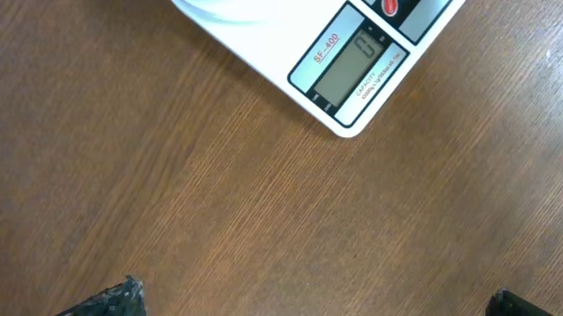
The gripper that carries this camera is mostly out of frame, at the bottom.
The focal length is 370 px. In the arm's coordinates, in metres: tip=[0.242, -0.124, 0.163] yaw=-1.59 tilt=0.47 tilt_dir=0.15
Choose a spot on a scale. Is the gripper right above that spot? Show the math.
Scale: at (333, 33)
Spot straight below the gripper: (338, 226)
Gap right in the picture ≈ -0.005 m
Gap up in the picture ≈ 0.133 m
Picture right, in the arm's axes = (cos(yaw), sin(yaw)) = (cos(-1.59), sin(-1.59)) = (-0.019, -1.000)
Picture up, in the arm's axes = (-sin(yaw), cos(yaw)) = (1.000, -0.019)
Move = gap right * picture right + gap up * picture up = -0.005 * (-0.019, -1.000) + 0.133 * (1.000, -0.019) = (0.133, 0.002) m
New position = tip + move = (0.242, -0.124) + (0.133, 0.002) = (0.375, -0.122) m
Distance to move = sqrt(0.133^2 + 0.002^2) = 0.133 m
Lined up (within 0.02 m)? 0.133 >= 0.02, so no
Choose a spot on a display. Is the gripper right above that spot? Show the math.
Display: at (363, 50)
Spot straight below the gripper: (338, 226)
Gap right in the picture ≈ 0.016 m
Gap up in the picture ≈ 0.122 m
Picture right, in the arm's axes = (cos(yaw), sin(yaw)) = (cos(-1.59), sin(-1.59)) = (-0.019, -1.000)
Picture up, in the arm's axes = (-sin(yaw), cos(yaw)) = (1.000, -0.019)
Move = gap right * picture right + gap up * picture up = 0.016 * (-0.019, -1.000) + 0.122 * (1.000, -0.019) = (0.122, -0.018) m
New position = tip + move = (0.242, -0.124) + (0.122, -0.018) = (0.364, -0.142) m
Distance to move = sqrt(0.122^2 + (-0.018)^2) = 0.123 m
Lined up (within 0.02 m)? 0.123 >= 0.02, so no
